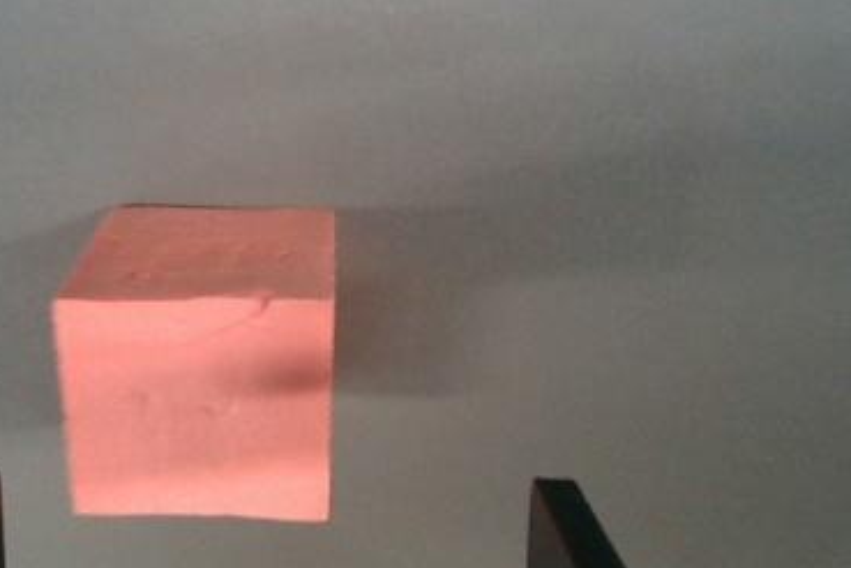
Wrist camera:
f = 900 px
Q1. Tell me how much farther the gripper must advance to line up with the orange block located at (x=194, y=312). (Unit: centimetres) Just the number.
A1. 3.5

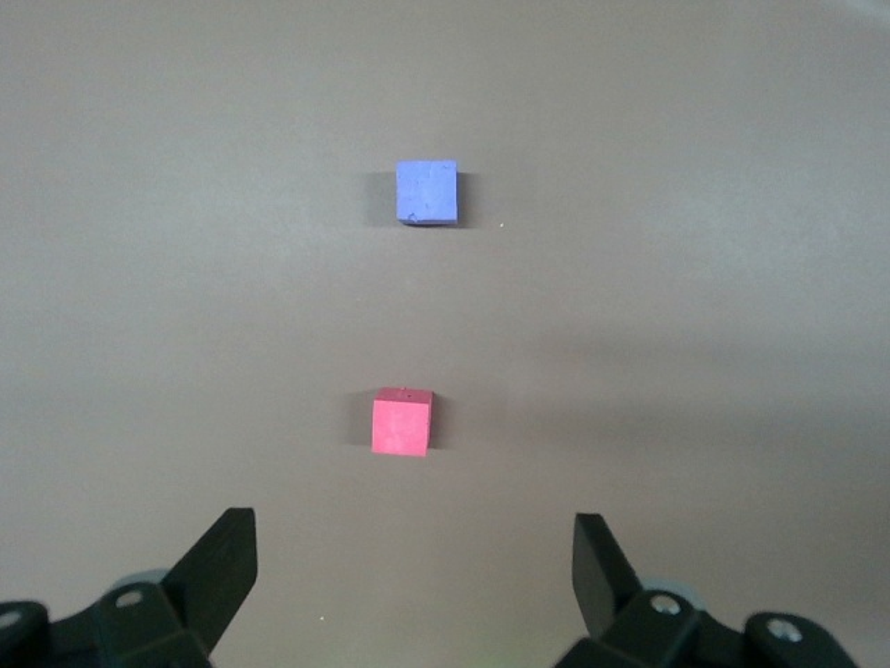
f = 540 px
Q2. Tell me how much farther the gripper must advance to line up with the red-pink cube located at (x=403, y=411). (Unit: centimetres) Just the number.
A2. 41.1

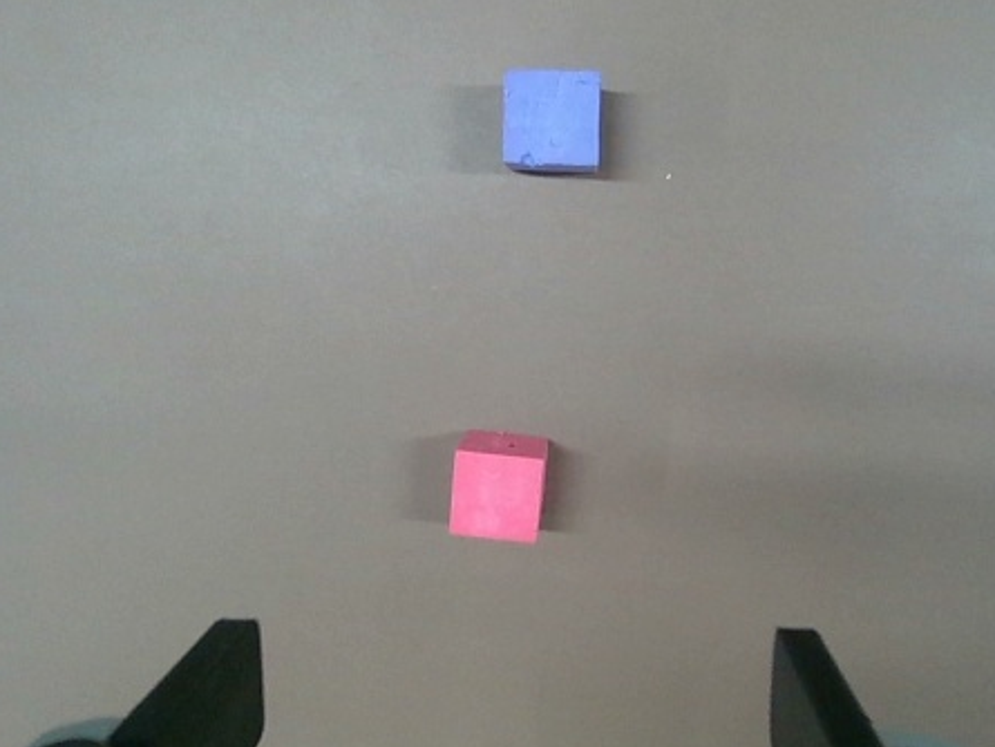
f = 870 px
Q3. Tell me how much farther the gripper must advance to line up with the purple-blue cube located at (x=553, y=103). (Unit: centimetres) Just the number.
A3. 40.1

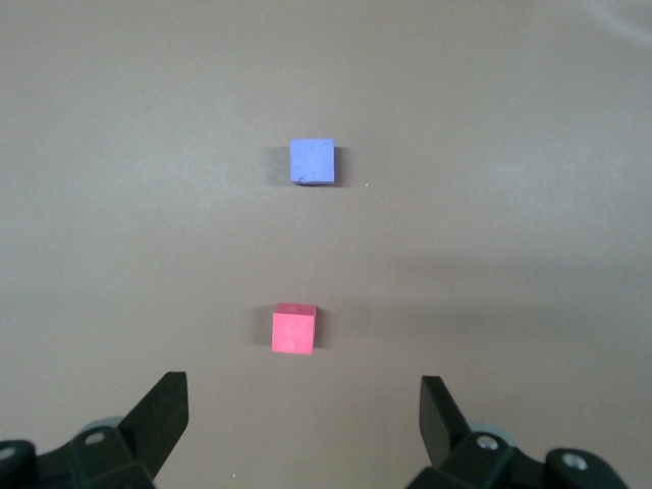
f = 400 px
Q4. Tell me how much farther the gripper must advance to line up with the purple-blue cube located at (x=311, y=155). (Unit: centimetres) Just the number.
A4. 40.2

